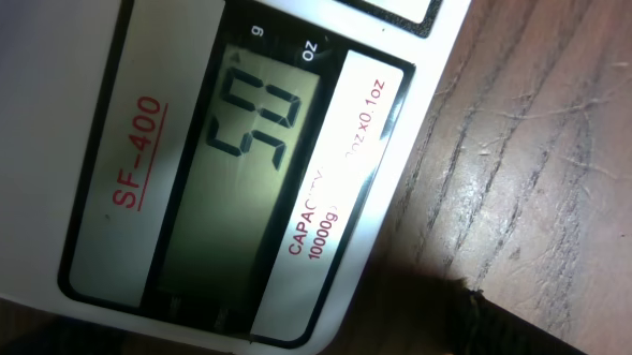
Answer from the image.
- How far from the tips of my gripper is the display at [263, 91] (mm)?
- The display at [263, 91] is 60 mm away.
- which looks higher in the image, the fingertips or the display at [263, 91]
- In the image, the display at [263, 91] appears higher than the fingertips.
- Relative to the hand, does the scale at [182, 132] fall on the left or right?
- I'm going with left.
